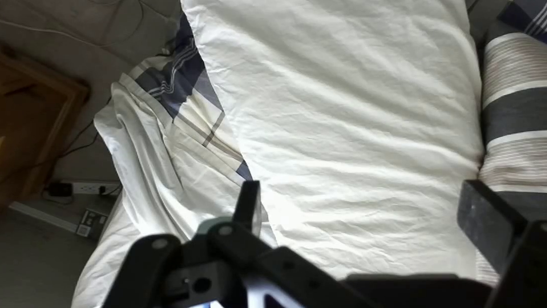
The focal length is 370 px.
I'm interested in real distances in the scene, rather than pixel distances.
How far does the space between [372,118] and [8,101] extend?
902 mm

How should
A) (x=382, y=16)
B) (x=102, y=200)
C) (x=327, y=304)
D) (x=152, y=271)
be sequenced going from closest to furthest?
(x=327, y=304), (x=152, y=271), (x=382, y=16), (x=102, y=200)

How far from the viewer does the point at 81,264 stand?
1.24m

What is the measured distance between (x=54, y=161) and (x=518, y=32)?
1.41 m

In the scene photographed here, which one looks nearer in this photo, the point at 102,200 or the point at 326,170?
the point at 326,170

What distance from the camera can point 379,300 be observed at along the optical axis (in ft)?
0.29

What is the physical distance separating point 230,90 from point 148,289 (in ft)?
1.78

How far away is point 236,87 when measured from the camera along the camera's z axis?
0.61 m

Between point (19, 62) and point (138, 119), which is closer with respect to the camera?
point (138, 119)

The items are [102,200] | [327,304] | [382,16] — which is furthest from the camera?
[102,200]

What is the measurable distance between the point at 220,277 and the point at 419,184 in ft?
1.89

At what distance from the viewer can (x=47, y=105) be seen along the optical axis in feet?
3.50

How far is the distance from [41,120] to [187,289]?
1150 mm

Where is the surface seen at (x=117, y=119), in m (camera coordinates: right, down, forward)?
(-0.306, -0.069, 0.745)

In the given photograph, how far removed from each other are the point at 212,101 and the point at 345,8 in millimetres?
291

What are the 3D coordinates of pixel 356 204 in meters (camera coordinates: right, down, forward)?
(0.144, 0.088, 0.639)

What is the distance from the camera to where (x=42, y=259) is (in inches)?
45.99

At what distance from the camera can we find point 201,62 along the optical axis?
70.2cm

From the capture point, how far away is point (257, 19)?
0.56 m

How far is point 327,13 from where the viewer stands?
0.55m

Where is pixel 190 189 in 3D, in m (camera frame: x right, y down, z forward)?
(-0.158, 0.068, 0.722)

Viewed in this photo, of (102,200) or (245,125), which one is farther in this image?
(102,200)

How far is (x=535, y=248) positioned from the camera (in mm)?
98
